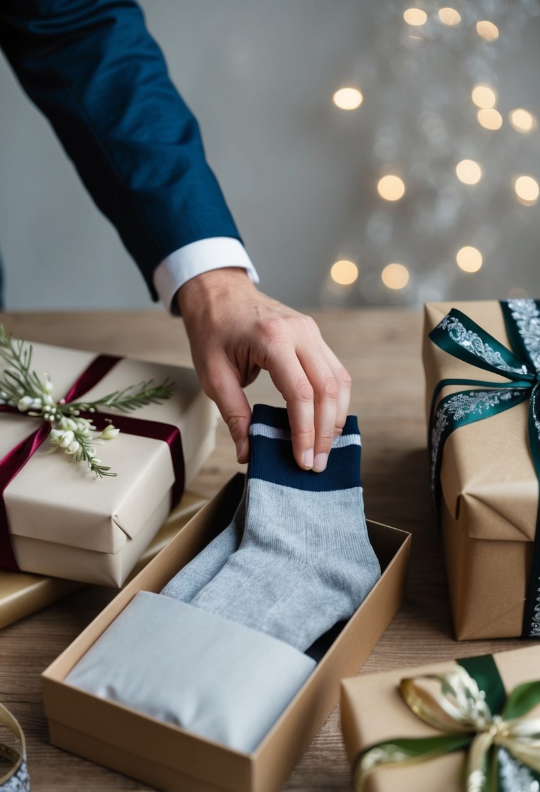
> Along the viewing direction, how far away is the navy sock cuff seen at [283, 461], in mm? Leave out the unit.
839
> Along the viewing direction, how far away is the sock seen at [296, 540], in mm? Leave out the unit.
791
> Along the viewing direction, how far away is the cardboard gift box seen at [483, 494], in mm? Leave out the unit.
748
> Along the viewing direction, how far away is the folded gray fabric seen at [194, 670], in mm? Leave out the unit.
690
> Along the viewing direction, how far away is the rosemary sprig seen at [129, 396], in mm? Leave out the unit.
899
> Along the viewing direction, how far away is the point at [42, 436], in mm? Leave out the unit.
858
